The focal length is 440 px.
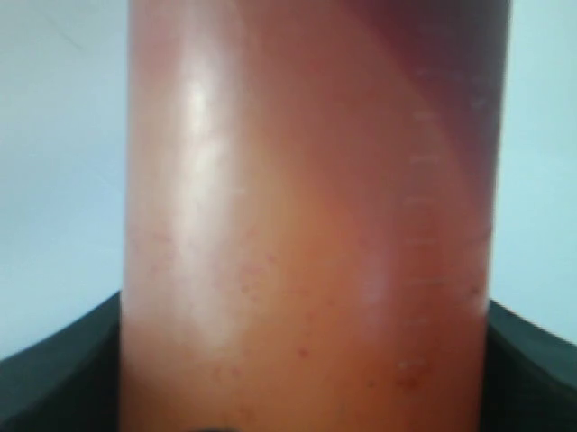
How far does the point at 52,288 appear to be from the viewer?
317mm

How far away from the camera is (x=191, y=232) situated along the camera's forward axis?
7.4 cm

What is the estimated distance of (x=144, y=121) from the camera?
79 mm

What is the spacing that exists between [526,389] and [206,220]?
0.062m

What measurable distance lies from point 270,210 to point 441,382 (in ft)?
0.141

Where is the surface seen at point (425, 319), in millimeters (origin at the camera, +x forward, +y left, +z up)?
(75, -23, -21)

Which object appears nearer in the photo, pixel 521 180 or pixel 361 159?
pixel 361 159

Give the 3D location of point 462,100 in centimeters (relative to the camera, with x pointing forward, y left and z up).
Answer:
(7.4, -2.9, 1.6)

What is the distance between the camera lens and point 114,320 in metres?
0.091

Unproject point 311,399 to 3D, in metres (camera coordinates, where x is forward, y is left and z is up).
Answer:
(0.072, -0.004, -0.033)

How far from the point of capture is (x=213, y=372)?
0.073 meters

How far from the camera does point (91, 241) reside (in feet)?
1.069

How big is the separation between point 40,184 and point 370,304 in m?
0.296

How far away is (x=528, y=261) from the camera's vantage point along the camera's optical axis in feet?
1.482

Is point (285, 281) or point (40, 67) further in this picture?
point (40, 67)

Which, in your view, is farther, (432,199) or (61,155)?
(61,155)

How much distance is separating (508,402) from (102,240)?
0.304m

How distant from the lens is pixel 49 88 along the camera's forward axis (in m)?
0.301

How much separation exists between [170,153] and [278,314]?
32 millimetres

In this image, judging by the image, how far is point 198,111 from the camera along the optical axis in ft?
0.238
